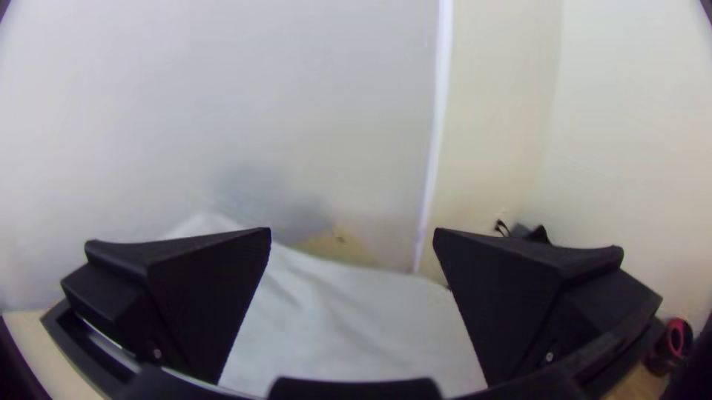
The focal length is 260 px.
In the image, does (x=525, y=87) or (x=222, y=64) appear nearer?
(x=222, y=64)

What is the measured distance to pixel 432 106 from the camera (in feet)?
1.671

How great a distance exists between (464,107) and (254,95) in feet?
1.474

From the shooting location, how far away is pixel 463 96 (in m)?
0.521

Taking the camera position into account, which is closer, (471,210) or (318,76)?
(318,76)

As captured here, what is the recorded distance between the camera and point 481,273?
68 mm

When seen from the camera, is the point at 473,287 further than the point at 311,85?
No

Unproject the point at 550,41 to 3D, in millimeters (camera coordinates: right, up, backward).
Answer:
(797, 528, -716)

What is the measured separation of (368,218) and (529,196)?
1136 millimetres

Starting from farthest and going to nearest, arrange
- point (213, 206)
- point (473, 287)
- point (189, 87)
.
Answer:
point (213, 206), point (189, 87), point (473, 287)

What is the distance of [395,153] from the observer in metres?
0.506

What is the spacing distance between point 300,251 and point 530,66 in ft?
2.905

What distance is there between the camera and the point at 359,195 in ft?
1.640

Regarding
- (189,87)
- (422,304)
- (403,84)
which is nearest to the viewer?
(422,304)

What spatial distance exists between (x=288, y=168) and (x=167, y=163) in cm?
19.0

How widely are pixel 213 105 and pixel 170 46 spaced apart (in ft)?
0.344

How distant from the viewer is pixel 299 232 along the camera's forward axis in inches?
17.87

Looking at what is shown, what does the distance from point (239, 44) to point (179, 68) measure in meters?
0.086

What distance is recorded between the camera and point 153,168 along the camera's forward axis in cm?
27.2

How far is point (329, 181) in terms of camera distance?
448 mm

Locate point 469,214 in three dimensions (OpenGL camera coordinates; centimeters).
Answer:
(38.0, -15.0, -78.9)

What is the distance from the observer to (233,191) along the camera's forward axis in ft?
1.167

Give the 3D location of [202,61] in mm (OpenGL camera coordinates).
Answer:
(-196, 139, -260)
